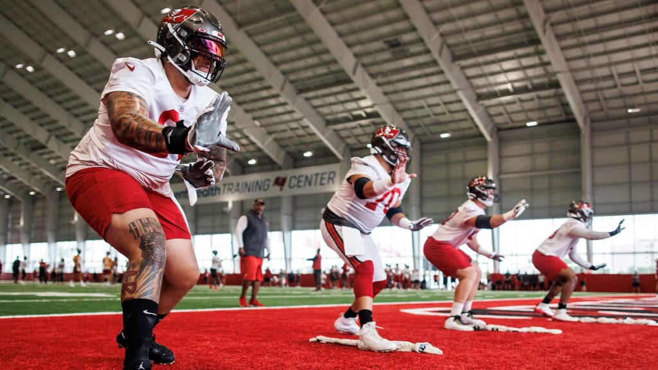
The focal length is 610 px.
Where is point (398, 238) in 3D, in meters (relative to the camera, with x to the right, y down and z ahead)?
(4.74, 3.68, 41.94)

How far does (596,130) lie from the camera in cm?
3538

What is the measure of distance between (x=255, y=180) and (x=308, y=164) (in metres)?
4.13

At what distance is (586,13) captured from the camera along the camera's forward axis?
26.8 metres

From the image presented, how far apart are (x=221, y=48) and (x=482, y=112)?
1300 inches

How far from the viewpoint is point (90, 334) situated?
582cm

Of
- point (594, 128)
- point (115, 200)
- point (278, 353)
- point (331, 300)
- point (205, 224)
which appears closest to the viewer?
point (115, 200)

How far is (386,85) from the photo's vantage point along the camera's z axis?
3425 cm

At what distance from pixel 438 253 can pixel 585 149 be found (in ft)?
97.2

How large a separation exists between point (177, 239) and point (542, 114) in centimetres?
3512

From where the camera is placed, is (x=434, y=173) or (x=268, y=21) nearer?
(x=268, y=21)

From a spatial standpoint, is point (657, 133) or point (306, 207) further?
point (306, 207)

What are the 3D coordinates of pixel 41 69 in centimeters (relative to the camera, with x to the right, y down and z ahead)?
(-1813, -727, 3853)

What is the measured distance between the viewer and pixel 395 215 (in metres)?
6.37

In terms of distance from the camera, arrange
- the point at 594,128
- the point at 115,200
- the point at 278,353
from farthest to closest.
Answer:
the point at 594,128
the point at 278,353
the point at 115,200

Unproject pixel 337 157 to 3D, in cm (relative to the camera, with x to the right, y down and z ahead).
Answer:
(60, -194, 4247)

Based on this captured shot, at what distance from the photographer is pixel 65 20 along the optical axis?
3181cm

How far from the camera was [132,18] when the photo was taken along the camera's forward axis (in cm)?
2950

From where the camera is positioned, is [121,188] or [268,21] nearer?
[121,188]

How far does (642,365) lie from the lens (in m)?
4.37

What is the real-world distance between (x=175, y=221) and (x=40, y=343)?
2.33 metres

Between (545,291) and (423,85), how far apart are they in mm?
12842

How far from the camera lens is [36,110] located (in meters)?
44.4
